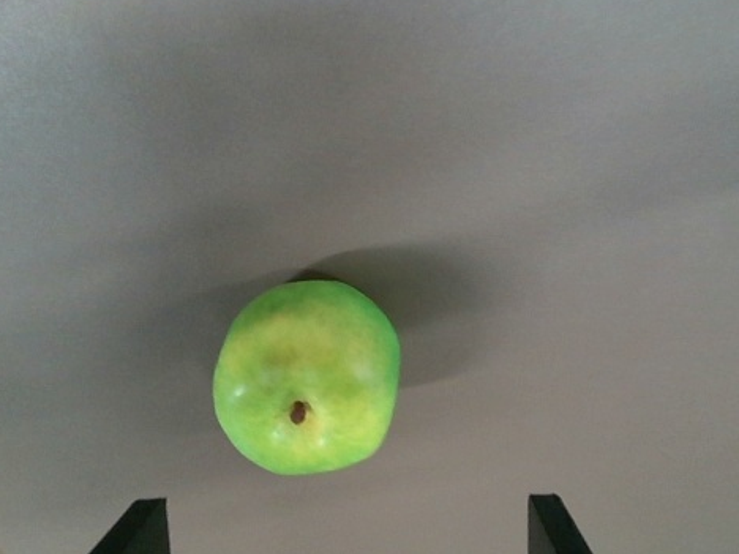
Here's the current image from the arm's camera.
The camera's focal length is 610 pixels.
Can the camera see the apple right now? yes
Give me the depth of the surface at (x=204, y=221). 279 millimetres
